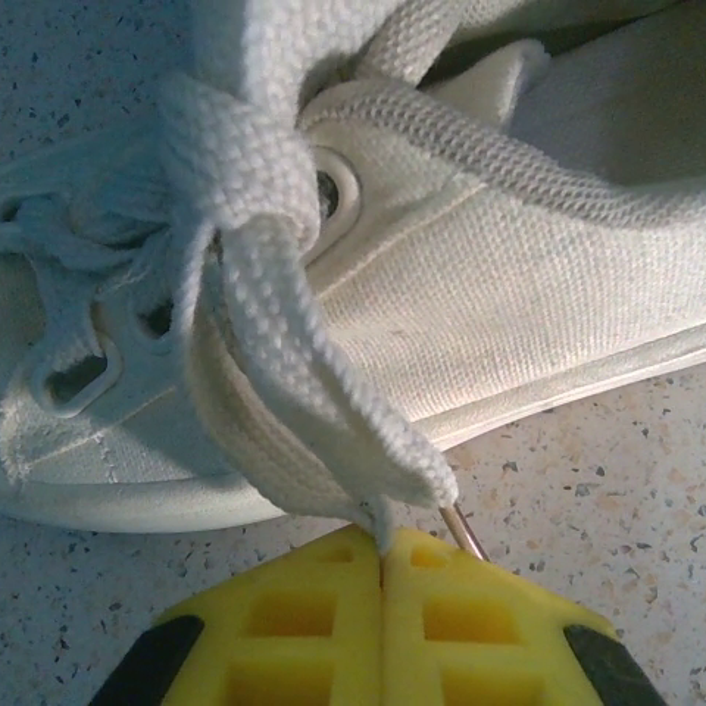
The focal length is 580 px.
Looking from the camera, should the label 'the knot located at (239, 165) is on the right of the eyelet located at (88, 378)' be rejected?
no

If you scatter-plot the objects' pixel coordinates on matplotlib's default y-up axes without inverting them, which of the white sneaker or the eyelet is plotted higher?
the eyelet

Could the gripper sweep through the whole left half of the photo and hit the knot?
yes

Treating the picture as a map oriented with south at the top, which is further south: the eyelet or the white sneaker?
the white sneaker

Does the eyelet fail to be nearer the lens than the white sneaker?
yes

